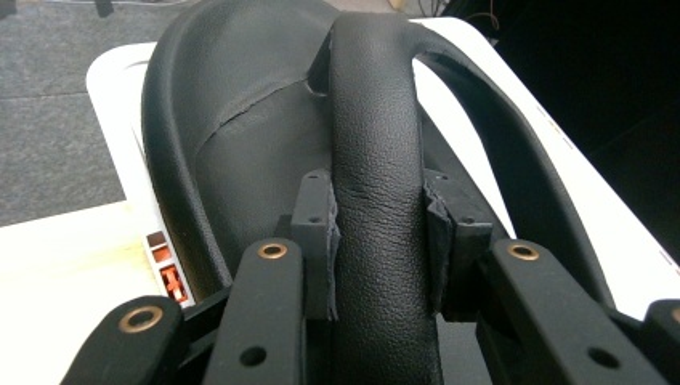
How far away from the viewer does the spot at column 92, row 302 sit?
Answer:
roughly 9.5 inches
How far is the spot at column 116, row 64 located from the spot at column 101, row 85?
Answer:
roughly 0.4 inches
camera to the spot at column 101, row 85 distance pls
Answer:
roughly 5.2 inches
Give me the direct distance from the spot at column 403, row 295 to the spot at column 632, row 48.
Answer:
roughly 47.3 inches
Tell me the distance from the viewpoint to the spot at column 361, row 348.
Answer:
roughly 3.3 inches
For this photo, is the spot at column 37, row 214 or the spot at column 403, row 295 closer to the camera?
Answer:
the spot at column 403, row 295
